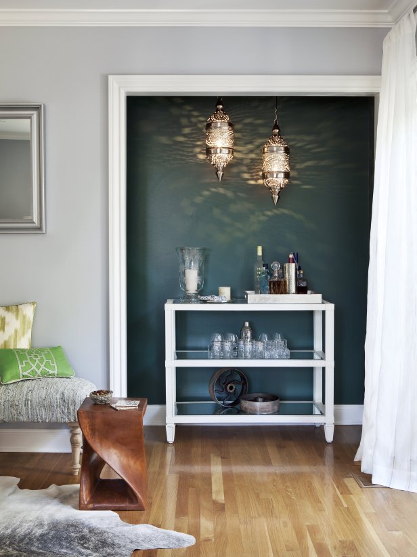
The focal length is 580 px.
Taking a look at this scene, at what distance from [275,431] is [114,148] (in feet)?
7.23

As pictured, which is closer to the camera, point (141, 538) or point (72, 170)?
point (141, 538)

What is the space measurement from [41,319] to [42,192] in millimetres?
804

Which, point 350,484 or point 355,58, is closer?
point 350,484

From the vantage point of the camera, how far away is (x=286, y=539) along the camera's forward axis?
2.52m

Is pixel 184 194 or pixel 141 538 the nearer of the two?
pixel 141 538

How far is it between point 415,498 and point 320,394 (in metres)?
1.28

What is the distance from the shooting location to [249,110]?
13.8 feet

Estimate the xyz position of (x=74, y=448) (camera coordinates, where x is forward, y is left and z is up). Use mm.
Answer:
(3309, 757, -961)

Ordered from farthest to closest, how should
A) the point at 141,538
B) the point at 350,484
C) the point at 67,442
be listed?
the point at 67,442 → the point at 350,484 → the point at 141,538

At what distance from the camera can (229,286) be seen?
4.25 m

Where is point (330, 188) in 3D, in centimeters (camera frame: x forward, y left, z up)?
(423, -88, 65)

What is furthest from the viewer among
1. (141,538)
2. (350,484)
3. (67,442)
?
(67,442)

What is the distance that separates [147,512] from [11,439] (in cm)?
134

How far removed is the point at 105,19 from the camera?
144 inches

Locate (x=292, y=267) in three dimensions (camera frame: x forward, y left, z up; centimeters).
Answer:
(390, -56, 7)

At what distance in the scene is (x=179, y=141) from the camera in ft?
13.8

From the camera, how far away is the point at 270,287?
12.9 feet

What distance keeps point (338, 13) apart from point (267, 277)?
174 cm

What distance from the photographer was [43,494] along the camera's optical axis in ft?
9.71

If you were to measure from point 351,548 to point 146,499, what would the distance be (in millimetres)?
1005

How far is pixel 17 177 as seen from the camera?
12.0 feet

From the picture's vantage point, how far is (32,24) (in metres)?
3.64
